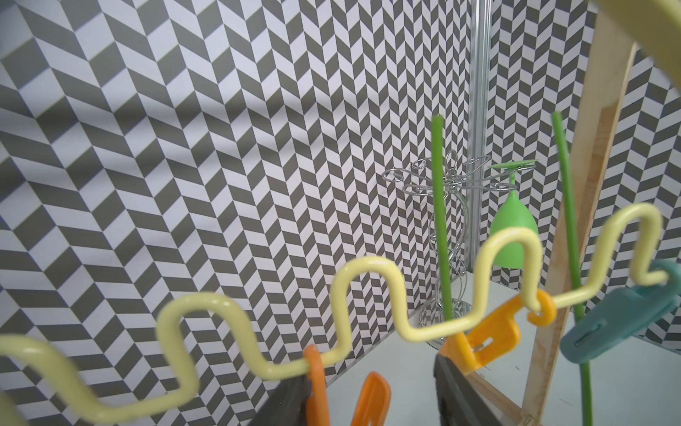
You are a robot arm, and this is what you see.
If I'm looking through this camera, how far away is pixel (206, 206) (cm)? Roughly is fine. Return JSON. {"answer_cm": 29}
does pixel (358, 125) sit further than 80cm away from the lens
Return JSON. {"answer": false}
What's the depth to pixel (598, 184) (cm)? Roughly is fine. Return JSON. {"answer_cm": 21}
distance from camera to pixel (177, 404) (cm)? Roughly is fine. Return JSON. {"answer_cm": 7}
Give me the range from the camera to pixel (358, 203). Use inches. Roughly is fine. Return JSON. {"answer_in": 17}
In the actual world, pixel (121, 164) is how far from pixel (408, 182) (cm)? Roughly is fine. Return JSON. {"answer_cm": 43}
